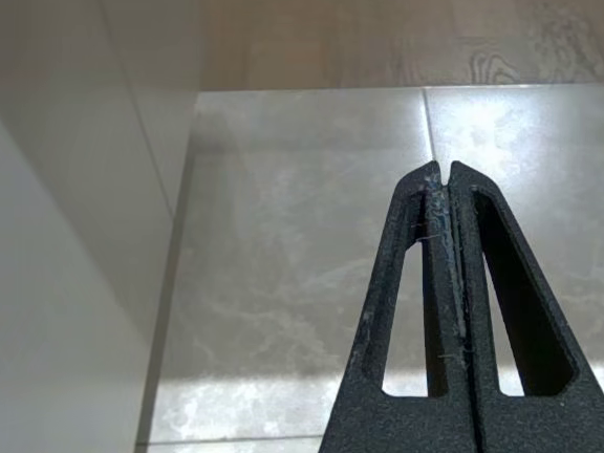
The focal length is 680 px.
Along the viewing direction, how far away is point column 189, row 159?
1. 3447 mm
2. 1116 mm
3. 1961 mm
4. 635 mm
2
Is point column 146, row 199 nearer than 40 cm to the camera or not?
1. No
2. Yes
1
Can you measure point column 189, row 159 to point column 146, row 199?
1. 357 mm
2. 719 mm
1
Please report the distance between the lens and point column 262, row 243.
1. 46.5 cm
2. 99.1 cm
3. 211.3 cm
2
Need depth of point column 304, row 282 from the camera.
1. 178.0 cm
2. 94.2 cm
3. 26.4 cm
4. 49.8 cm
2
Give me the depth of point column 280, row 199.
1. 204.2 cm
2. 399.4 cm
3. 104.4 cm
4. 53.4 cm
3
